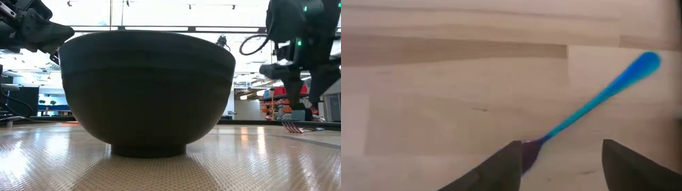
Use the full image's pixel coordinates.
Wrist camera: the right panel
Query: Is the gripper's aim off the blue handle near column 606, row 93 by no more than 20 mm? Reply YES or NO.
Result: NO.
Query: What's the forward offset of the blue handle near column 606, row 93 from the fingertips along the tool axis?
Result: 109 mm.
